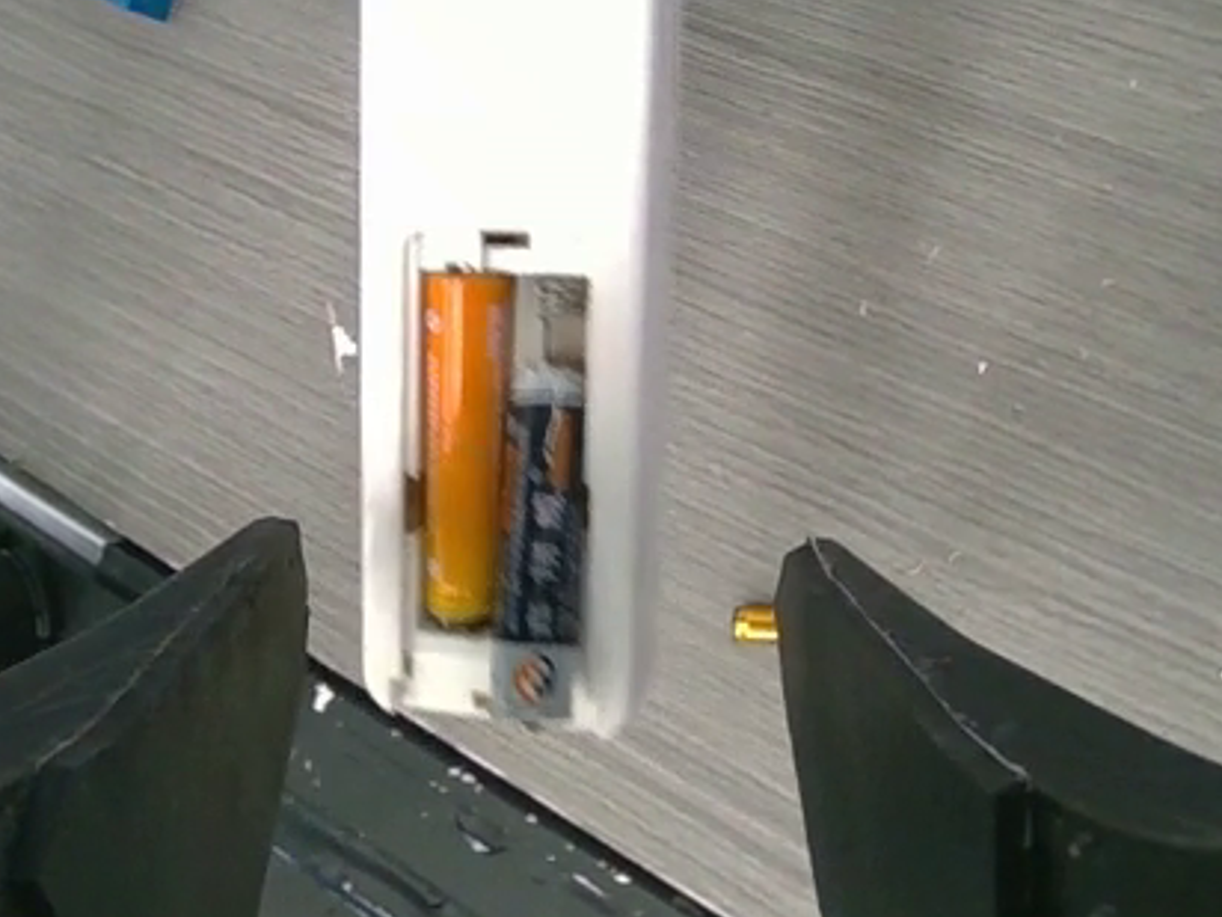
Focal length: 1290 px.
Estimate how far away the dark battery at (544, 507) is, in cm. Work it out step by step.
Actual size: about 3.3 cm
Opposite edges: (537, 643), (552, 370)
Apparent size = sqrt((552 - 537)^2 + (643 - 370)^2) = 273 px
Distance from the camera = focal length * actual size / apparent size = 1290 * 3.3 / 273 = 15.6 cm
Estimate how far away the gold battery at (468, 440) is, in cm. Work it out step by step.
Actual size: about 4.4 cm
Opposite edges: (468, 274), (468, 627)
Apparent size = 627 - 274 = 353 px
Distance from the camera = focal length * actual size / apparent size = 1290 * 4.4 / 353 = 16.1 cm
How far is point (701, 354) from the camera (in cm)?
36.5
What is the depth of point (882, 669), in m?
0.101
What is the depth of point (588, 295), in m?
0.150
